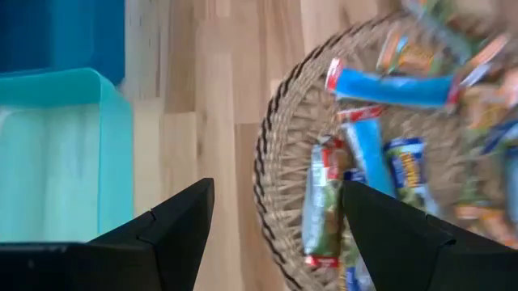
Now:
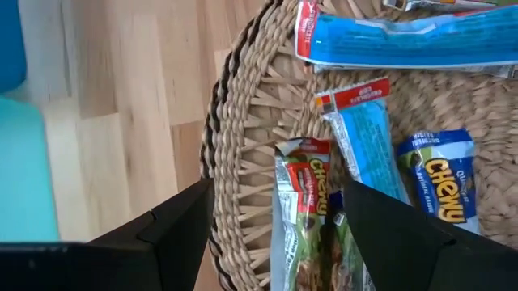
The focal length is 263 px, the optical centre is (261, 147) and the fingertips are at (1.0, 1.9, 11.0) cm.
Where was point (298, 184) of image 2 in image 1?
[327, 162]
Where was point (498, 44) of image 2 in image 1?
[435, 96]
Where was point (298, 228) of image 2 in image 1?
[326, 189]
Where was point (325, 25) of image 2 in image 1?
[345, 74]
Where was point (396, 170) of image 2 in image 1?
[383, 158]
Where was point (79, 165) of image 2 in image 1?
[159, 146]
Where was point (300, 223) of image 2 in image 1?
[328, 185]
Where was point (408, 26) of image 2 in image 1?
[389, 81]
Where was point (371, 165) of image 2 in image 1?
[370, 154]
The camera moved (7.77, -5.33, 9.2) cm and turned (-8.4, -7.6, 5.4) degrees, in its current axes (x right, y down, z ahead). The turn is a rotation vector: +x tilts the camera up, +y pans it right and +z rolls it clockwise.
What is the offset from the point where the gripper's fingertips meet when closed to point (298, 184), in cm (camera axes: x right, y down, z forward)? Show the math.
Same point in image 1: (327, 162)
Lens distortion: small
With the camera's turn undone = (327, 162) rotated by (8.4, 7.6, -5.4) degrees = (365, 115)
Parallax in y = 115 - 184 = -69 px
Pixels from centre = 115 - 147 = -32 px
Depth = (focal length × move down - pixels from centre × move ahead) / parallax = (263 × (-5.33) - (-32) × 9.2) / (-69) = (-1401.79 - (-294.4)) / (-69) = -1107.39 / (-69) = 16.0 cm
Right of the camera = (x - centre x) × depth / focal length = (298 - 261) × 16.0 / 263 = 2.3 cm
Down from the camera = (y - centre y) × depth / focal length = (184 - 147) × 16.0 / 263 = 2.3 cm
Offset = (right, down, depth) - fingertips = (2.3, 2.3, 16.0) - (1.0, 1.9, 11.0) = (1.3, 0.4, 5.0) cm
Would the fingertips close on that exact spot? no
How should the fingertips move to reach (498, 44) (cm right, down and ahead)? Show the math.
Same point in image 1: (435, 96)
Lens distortion: small, but there's too little parallax to triangulate reliably
Estimated depth ≈ 14.5 cm
Right of the camera ≈ 13.3 cm
Down from the camera ≈ -5.8 cm
Offset = (right, down, depth) - fingertips = (13.3, -5.8, 14.5) - (1.0, 1.9, 11.0) = (12.3, -7.7, 3.5) cm
Would the fingertips close on that exact spot? no
